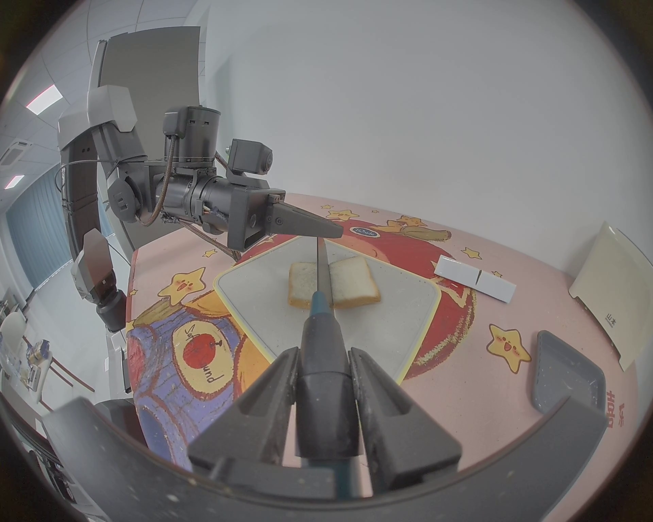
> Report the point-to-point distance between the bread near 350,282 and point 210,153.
Approximately 7.7 inches
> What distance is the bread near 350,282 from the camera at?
Approximately 7.4 inches
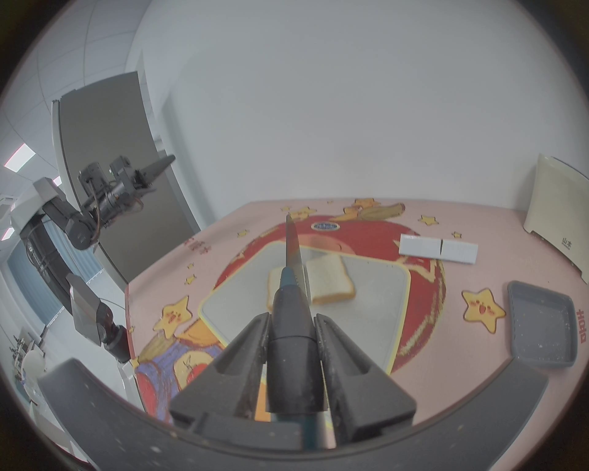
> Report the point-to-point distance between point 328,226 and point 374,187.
Approximately 6.9 inches
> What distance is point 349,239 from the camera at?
Approximately 10.2 inches
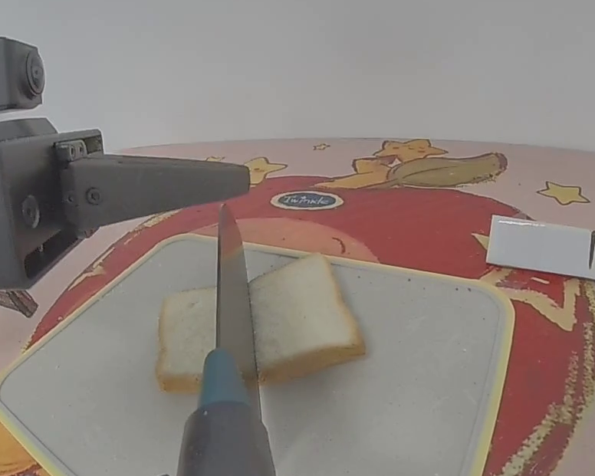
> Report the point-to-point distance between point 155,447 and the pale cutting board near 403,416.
Approximately 4.0 inches
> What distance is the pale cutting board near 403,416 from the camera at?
Approximately 5.7 inches
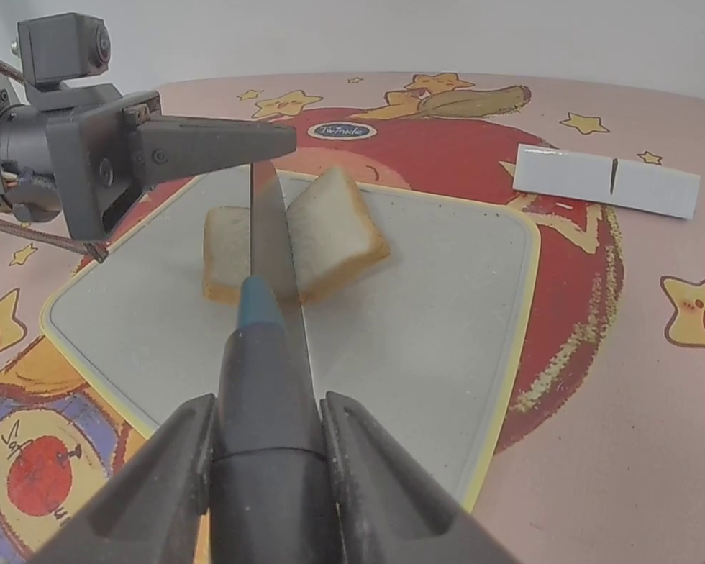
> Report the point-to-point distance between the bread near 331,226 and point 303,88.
Approximately 11.3 inches
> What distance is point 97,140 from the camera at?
Approximately 4.0 inches
